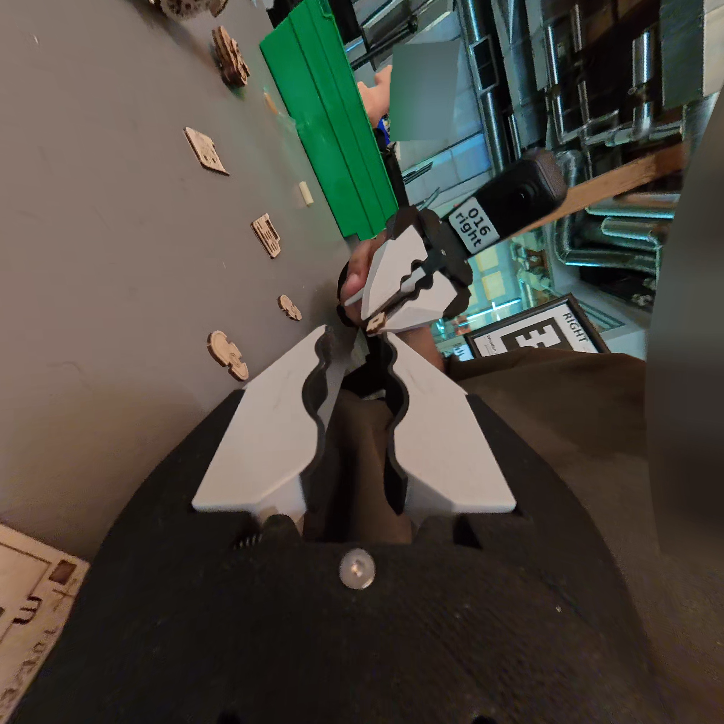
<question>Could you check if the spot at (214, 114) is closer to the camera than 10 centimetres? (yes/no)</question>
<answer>no</answer>
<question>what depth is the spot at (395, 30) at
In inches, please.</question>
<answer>40.1 inches</answer>
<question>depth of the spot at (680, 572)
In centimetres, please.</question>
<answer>17.2 centimetres</answer>
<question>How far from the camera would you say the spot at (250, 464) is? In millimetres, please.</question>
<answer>72 millimetres</answer>
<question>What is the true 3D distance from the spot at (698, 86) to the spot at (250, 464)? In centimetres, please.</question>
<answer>304.7 centimetres</answer>
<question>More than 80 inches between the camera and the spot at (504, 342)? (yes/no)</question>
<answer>no</answer>
